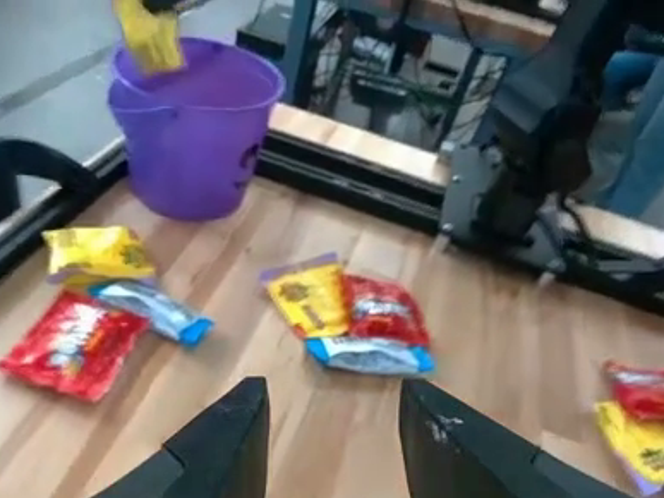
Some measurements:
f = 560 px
Q1. If the red wrapper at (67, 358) is the target, which direction of camera turn would worsen the aim, right or left?
A1. right

Q2. A scanner reads this picture one horizontal line at a time, beginning with the top line. Which of the yellow sour-candy packet at (151, 30) or the red wrapper does it reach first?
A2. the yellow sour-candy packet

Q3. Were the photo reflected across its vertical midline, where would the yellow sour-candy packet at (151, 30) end up, left or right?
A3. right

Q4. Which direction, right or left, would a camera pan that heads toward the red wrapper?
A4. left

